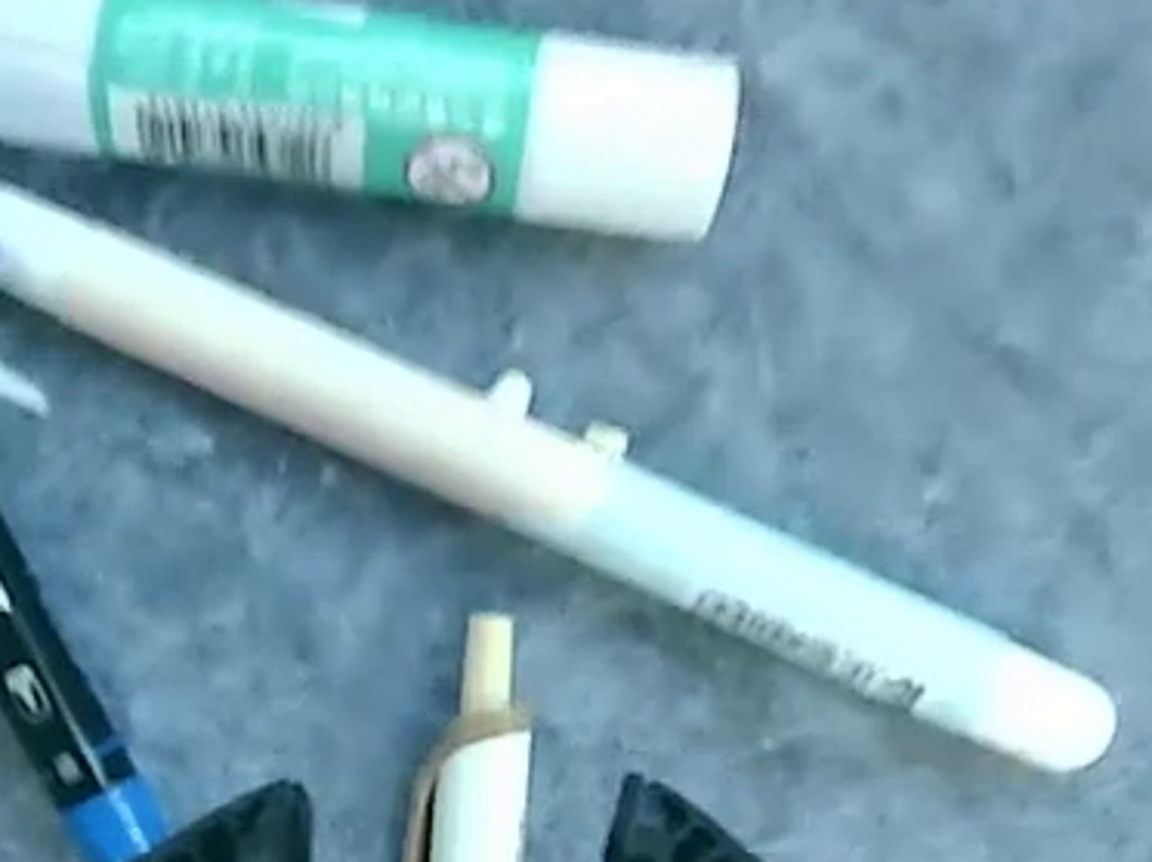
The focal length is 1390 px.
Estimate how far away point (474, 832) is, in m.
0.158
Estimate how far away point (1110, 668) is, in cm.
16.6
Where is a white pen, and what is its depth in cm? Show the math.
Pixel: (291, 369)
Endpoints: (519, 529), (564, 434)
Span in the image = sqrt((564 - 519)^2 + (529 - 434)^2) = 105 px
True span ≈ 1.2 cm
Distance from the camera = focal length * true span / span in the image = 1390 * 1.2 / 105 = 15.9 cm
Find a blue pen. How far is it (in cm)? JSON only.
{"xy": [38, 681], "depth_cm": 15.7}
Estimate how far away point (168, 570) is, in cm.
16.7
